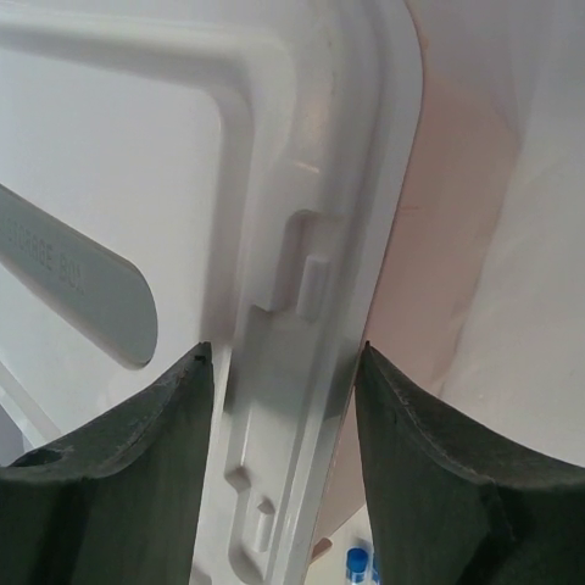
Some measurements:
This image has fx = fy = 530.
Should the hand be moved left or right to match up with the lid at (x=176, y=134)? Should be left.
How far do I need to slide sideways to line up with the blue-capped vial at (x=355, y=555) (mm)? Best guess: 42 millimetres to the right.
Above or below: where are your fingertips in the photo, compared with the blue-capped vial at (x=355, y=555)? The fingertips appear above the blue-capped vial at (x=355, y=555) in the photo.
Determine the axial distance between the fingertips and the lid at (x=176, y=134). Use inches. It's 1.9 inches.
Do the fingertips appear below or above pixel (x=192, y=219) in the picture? The fingertips appear below pixel (x=192, y=219) in the picture.
